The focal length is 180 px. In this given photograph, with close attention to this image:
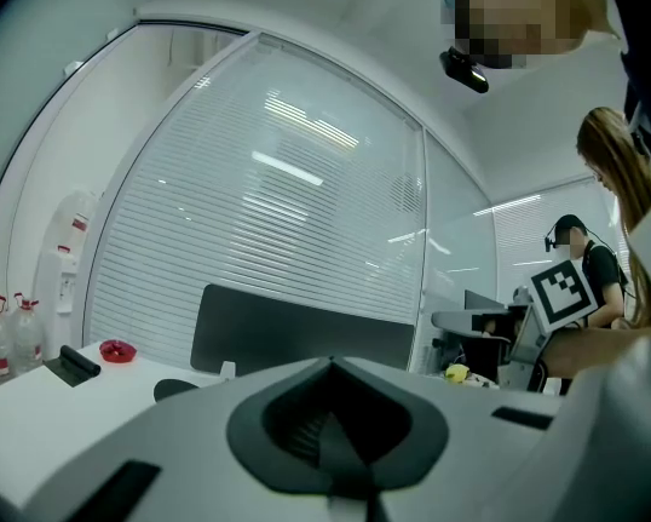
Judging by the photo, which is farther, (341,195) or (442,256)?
(442,256)

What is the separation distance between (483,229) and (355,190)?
146.0 cm

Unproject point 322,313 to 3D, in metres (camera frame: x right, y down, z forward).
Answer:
(-0.010, 0.162, 0.551)

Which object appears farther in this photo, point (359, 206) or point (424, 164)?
point (424, 164)

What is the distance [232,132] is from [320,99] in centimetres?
48.2

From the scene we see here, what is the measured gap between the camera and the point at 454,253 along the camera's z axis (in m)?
1.010

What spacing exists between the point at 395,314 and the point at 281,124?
898 millimetres

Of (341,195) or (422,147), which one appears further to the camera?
(422,147)

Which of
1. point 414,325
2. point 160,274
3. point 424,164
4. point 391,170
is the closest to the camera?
point 160,274

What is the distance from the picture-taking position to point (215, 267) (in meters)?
0.467

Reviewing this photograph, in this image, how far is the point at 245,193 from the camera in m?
0.530

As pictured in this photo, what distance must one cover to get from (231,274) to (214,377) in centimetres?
29.0

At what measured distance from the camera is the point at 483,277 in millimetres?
1221

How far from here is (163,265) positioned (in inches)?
15.95

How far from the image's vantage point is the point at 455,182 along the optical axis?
3.931 ft

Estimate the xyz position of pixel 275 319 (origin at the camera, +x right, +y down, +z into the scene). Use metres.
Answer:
(-0.142, 0.163, 0.488)

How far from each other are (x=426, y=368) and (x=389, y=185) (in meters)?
0.928

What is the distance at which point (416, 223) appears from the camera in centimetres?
86.5

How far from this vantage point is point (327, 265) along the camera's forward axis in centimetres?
61.3

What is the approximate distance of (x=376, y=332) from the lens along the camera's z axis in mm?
629

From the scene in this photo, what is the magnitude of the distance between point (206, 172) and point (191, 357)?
538 mm

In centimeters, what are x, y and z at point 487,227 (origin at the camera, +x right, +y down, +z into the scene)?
(155.9, -34.7, 141.3)

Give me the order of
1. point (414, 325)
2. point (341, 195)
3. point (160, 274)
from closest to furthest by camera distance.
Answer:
point (160, 274), point (341, 195), point (414, 325)
